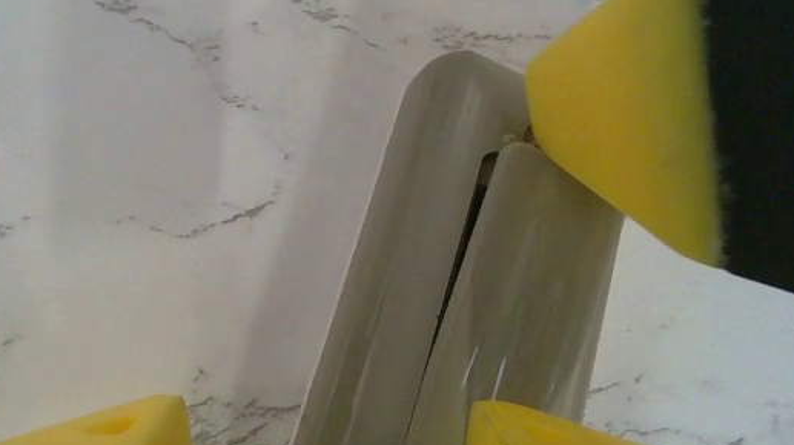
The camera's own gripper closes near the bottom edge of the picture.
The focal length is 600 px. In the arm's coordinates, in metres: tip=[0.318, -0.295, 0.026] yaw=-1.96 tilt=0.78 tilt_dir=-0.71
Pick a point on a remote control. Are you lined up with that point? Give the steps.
Remote control: at (370, 339)
Spot straight below the gripper: (329, 430)
Error right in the image ≈ 0.005 m
Error up in the image ≈ 0.014 m
Image right, in the arm's axes = (cos(yaw), sin(yaw)) = (cos(-1.96), sin(-1.96)) = (-0.379, -0.925)
Image up, in the arm's axes = (-sin(yaw), cos(yaw)) = (0.925, -0.379)
Move = error right × image right + error up × image up = 0.005 × (-0.379, -0.925) + 0.014 × (0.925, -0.379) = (0.011, -0.010) m
Goal = tip + move = (0.318, -0.295) + (0.011, -0.010) = (0.329, -0.305) m
Distance to move = √(0.011² + (-0.010)²) = 0.015 m
Lined up (within 0.02 m)? 0.015 < 0.02, so yes
